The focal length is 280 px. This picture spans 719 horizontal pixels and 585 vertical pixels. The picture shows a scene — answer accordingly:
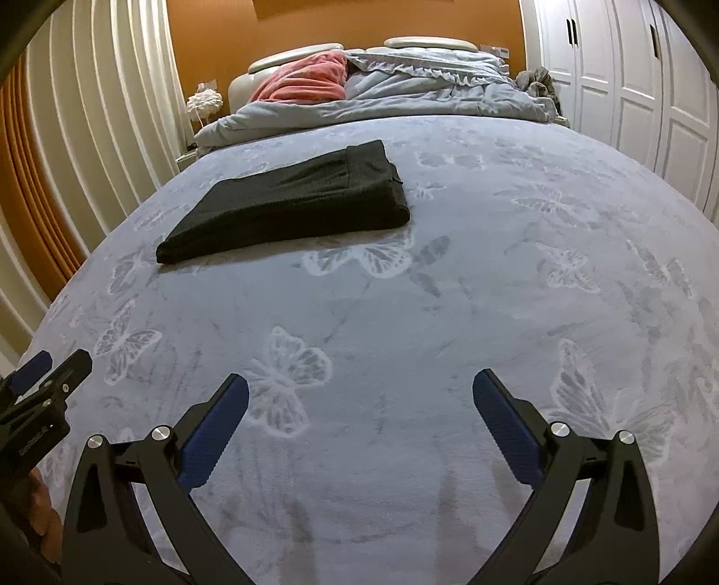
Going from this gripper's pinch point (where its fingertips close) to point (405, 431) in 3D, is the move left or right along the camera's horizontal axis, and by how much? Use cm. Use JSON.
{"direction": "right", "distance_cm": 2.6}

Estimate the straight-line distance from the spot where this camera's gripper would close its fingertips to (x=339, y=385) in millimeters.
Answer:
54

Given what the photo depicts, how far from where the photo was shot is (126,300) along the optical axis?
0.281 meters

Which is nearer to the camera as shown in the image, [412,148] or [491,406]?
[491,406]

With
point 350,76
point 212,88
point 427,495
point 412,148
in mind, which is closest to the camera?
point 427,495

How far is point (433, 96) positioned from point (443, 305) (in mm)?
1279

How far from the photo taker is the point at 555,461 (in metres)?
0.050

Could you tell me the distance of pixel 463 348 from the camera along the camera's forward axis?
0.597ft

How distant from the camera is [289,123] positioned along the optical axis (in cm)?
94.4

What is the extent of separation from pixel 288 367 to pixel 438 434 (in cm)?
11.2

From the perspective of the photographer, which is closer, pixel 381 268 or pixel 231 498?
pixel 231 498

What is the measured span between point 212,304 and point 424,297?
0.201 meters

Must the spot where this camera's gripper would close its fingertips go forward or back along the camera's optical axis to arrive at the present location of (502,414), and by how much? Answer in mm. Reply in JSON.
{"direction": "back", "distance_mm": 47}

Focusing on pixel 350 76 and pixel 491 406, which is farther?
pixel 350 76

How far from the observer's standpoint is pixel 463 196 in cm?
34.3

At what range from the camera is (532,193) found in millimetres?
340

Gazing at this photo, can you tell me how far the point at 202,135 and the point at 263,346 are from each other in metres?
1.328

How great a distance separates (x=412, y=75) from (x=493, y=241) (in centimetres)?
130.0

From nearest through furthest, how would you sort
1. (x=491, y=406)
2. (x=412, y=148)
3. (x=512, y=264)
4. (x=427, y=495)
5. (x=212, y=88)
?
(x=491, y=406)
(x=427, y=495)
(x=512, y=264)
(x=412, y=148)
(x=212, y=88)

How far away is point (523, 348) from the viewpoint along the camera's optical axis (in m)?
0.172

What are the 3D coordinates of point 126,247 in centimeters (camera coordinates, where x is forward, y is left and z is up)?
(42.2, 48.8, 9.6)

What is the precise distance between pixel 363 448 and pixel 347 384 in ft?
0.151

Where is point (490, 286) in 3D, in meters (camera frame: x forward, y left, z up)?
(0.220, -0.113, 0.006)

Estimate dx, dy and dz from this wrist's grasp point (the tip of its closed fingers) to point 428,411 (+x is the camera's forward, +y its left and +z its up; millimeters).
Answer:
(25, -41, -35)

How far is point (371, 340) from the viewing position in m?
0.198

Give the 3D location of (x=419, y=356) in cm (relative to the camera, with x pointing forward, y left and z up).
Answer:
(18.3, -4.1, -4.3)

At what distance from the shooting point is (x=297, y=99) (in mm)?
954
